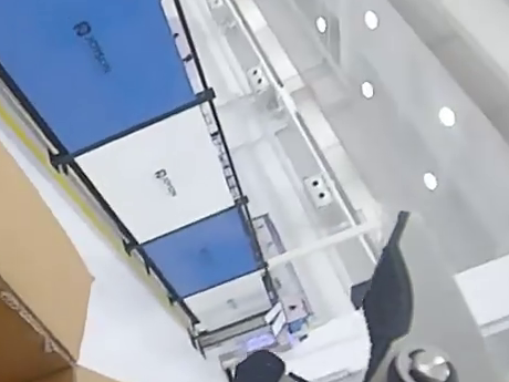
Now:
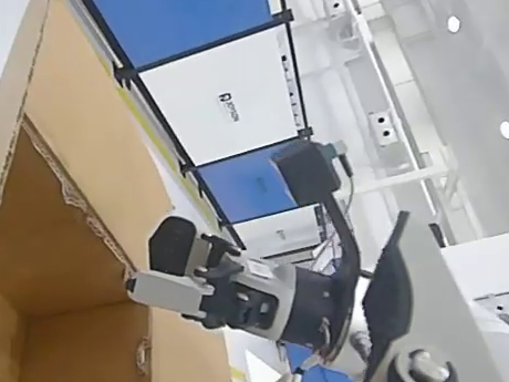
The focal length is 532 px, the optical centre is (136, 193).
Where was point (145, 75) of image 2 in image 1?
[81, 160]
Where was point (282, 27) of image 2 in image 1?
[206, 104]
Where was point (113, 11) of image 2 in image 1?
[46, 101]
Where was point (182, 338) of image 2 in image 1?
out of view
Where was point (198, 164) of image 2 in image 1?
[142, 241]
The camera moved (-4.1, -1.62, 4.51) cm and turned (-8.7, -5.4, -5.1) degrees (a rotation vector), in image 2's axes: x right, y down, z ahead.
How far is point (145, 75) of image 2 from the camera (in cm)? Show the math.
In image 1: (81, 160)
Lens distortion: small
Without the rotation = (81, 160) rotated by (8.7, 5.4, 5.1) degrees = (138, 75)
Shift in x = 138 - 145 = -7 px, too small to triangulate
Depth by eye ~ 351.9 cm
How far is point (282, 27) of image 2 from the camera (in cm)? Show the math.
In image 1: (206, 104)
Lens distortion: small
Without the rotation = (206, 104) rotated by (8.7, 5.4, 5.1) degrees = (273, 25)
Shift in x = 273 - 282 = -9 px, too small to triangulate
Depth by eye ~ 321.4 cm
